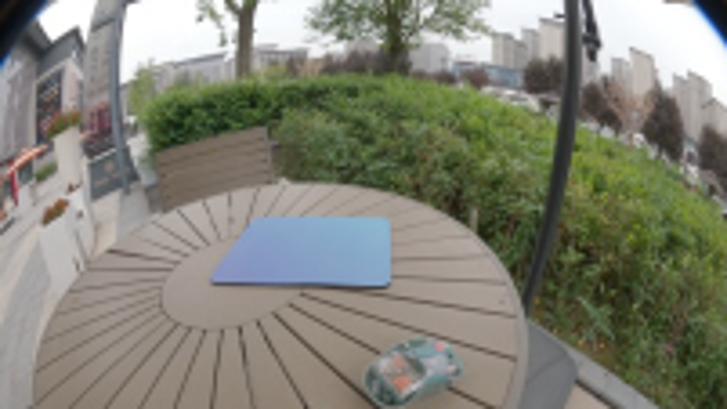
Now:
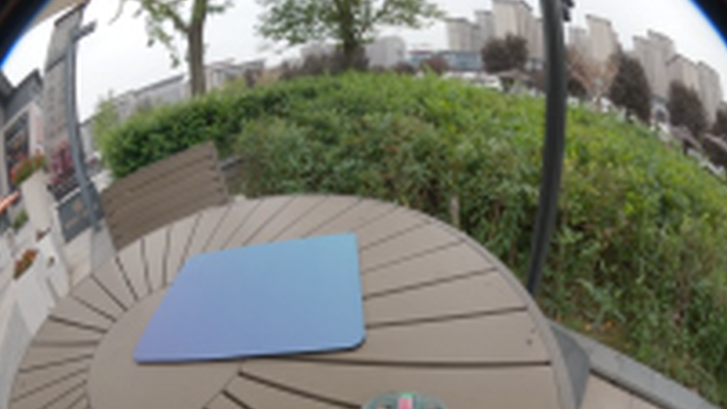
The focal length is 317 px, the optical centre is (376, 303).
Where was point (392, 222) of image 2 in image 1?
[418, 215]
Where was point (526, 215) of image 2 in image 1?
[536, 233]
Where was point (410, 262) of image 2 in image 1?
[428, 243]
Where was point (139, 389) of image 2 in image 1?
[215, 300]
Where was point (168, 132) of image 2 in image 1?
[211, 109]
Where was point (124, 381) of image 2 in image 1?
[200, 295]
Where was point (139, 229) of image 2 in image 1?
[188, 194]
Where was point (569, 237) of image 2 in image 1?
[572, 257]
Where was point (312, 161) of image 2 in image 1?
[348, 156]
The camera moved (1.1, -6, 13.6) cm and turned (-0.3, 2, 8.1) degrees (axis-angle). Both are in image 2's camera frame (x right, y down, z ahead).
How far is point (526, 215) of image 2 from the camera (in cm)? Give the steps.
Match in image 1: (536, 233)
Lens distortion: too large to triangulate
Depth by eye ≈ 127.3 cm
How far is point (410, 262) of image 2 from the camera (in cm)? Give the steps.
Match in image 1: (428, 243)
Lens distortion: small
With the camera's turn undone = (428, 243) rotated by (0.3, -2, -8.1) degrees = (408, 236)
Disparity in y = 236 − 262 = -26 px
Pixels from centre = 236 − 303 = -67 px
Depth = (focal length × move down − pixels from centre × move ahead) / disparity = (317 × (-6) − (-67) × 13.6) / (-26) = (-1902 − (-911.2)) / (-26) = -990.8 / (-26) = 38.1 cm
